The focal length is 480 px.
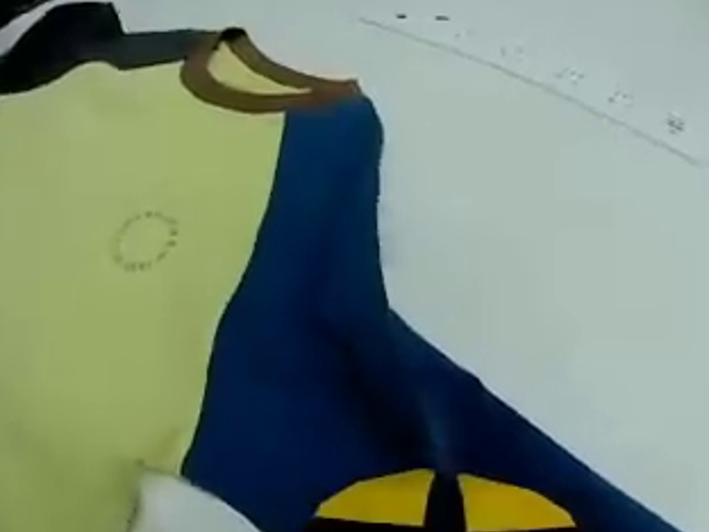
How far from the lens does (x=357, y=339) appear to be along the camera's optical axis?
0.538 feet

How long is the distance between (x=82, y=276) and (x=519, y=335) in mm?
186

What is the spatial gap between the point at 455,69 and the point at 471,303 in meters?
0.19

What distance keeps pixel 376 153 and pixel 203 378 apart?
0.439 feet

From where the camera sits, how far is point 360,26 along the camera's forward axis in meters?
0.34

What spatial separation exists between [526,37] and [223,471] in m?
0.36

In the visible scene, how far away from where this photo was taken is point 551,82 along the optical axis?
288mm

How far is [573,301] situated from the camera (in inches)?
7.04

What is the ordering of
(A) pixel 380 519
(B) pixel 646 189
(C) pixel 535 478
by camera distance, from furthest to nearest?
(B) pixel 646 189, (C) pixel 535 478, (A) pixel 380 519

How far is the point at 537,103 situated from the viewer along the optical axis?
27.1cm

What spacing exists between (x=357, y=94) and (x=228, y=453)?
0.21 meters

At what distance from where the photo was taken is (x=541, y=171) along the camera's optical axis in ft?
0.75

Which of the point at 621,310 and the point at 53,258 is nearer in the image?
the point at 621,310

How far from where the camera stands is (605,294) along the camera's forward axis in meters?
0.18

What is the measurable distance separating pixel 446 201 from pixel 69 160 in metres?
0.21

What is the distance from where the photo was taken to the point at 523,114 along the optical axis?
0.862 feet

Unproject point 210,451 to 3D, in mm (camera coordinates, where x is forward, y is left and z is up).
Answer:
(144, 49, -60)

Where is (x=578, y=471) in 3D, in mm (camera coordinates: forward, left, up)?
(124, -65, -64)

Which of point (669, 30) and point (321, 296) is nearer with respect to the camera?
point (321, 296)

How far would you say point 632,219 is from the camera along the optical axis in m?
0.21

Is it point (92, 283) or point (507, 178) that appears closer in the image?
point (92, 283)

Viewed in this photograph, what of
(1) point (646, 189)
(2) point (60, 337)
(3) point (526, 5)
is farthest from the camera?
(3) point (526, 5)

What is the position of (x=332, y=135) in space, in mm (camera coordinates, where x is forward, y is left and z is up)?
(241, 12, 67)
